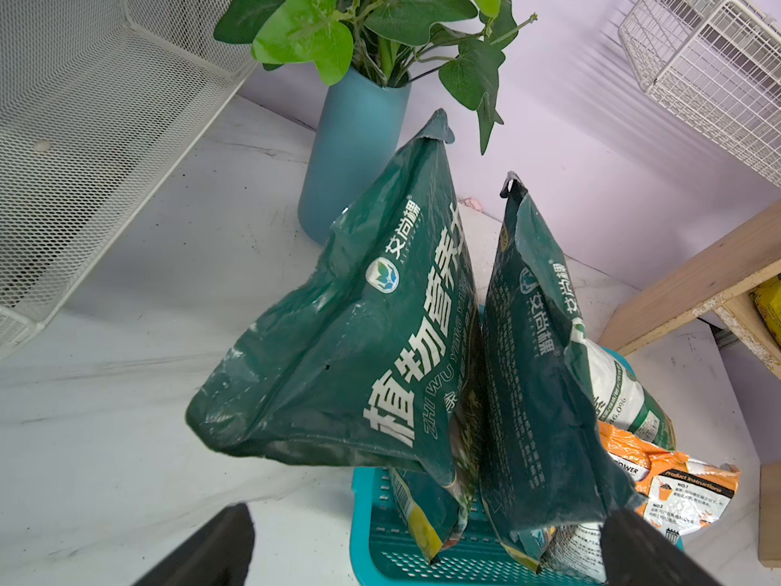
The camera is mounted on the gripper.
Camera depth of the blue pot at (x=363, y=112) relative to the tall dark green fertilizer bag at (x=341, y=383): farther.
Against the teal basket at (x=476, y=575), in depth from the camera, the tall dark green fertilizer bag at (x=341, y=383) is closer.
In this photo, the way the tall dark green fertilizer bag at (x=341, y=383) must go, left or right, to reach the teal basket at (x=476, y=575) is right.
The correct sideways move for the gripper to line up with the blue pot at (x=363, y=112) is to the left.
Sliding the blue pot at (x=363, y=112) over to the tall dark green fertilizer bag at (x=341, y=383) would move it in the image in this vertical direction: down.
